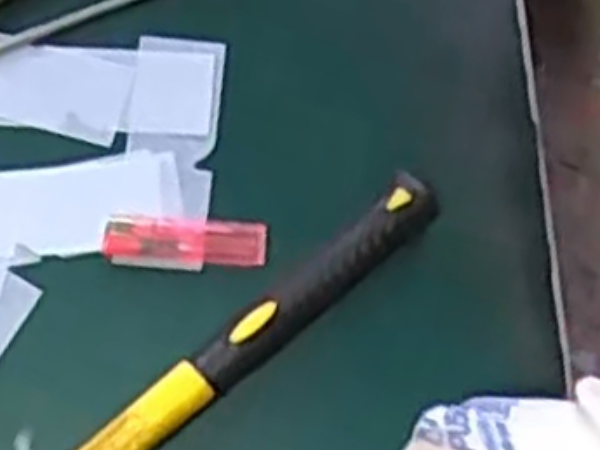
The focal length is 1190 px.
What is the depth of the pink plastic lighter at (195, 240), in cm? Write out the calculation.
Edge pixels: (101, 242), (267, 246)
Real size ~ 8.0 cm
Apparent size = sqrt((267 - 101)**2 + (246 - 242)**2) = 166 px
Distance from the camera = focal length * real size / apparent size = 1190 * 8.0 / 166 = 57.3 cm
